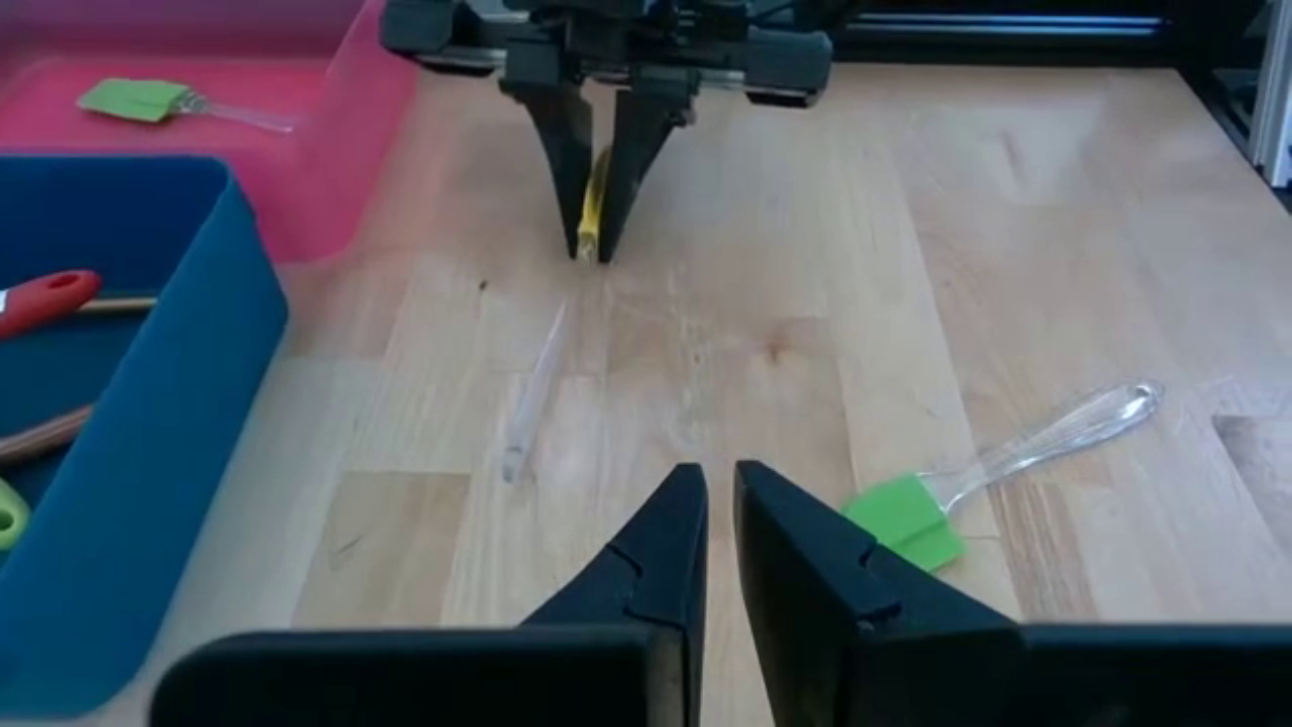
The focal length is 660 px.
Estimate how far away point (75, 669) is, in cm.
17.5
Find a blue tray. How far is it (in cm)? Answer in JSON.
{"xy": [142, 219], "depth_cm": 25.6}
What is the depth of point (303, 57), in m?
0.393
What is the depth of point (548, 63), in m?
0.257
